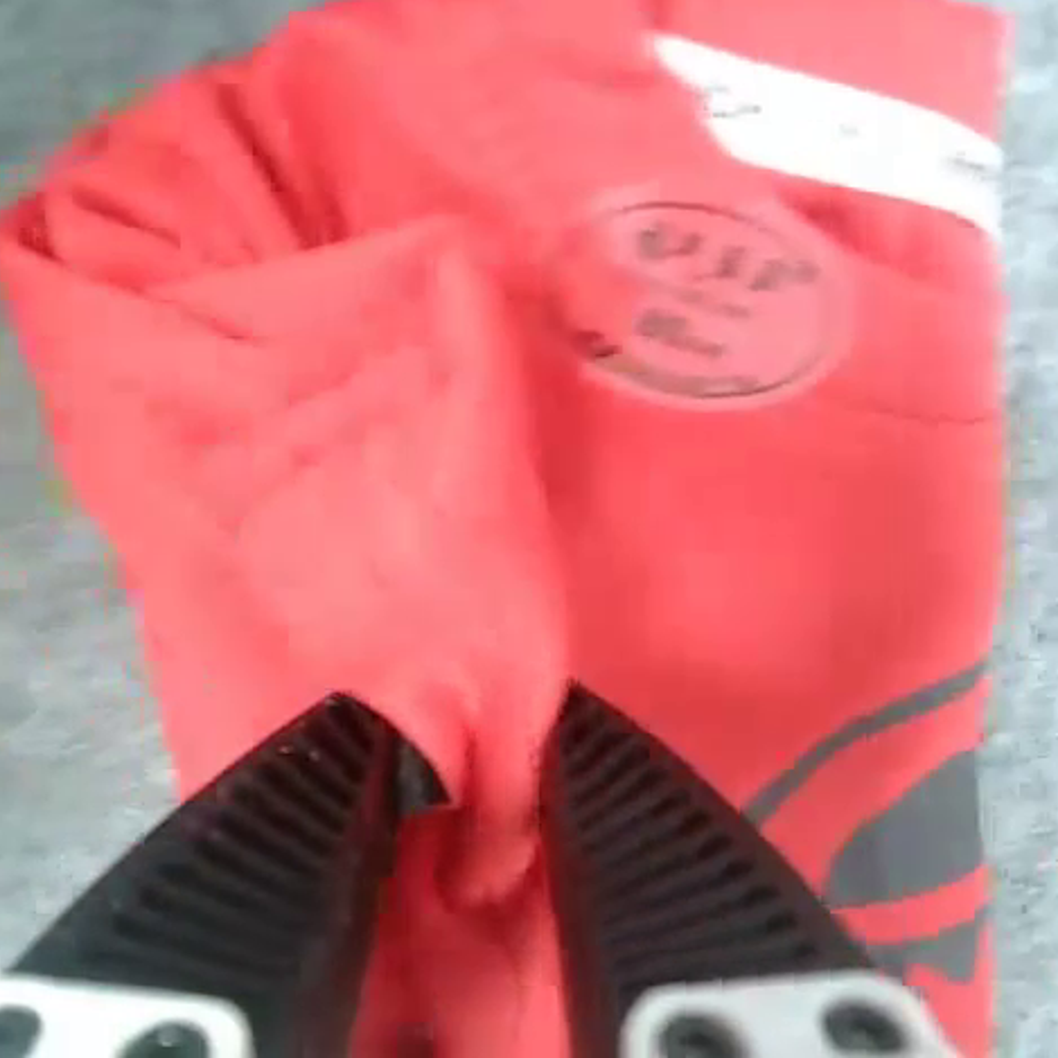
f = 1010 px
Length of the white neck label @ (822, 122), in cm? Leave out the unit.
4.5
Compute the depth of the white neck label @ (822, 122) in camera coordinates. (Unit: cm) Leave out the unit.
13.3
